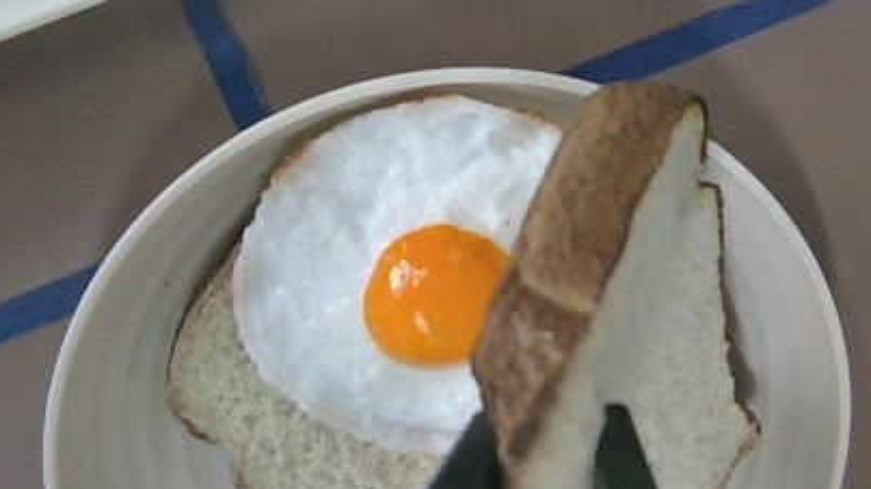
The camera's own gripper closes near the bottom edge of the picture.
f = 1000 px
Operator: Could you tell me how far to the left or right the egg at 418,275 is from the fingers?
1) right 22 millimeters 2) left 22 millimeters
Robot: 2) left 22 millimeters
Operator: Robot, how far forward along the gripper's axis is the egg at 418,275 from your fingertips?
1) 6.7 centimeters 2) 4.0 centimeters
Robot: 1) 6.7 centimeters
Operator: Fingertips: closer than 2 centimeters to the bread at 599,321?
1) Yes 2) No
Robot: 2) No
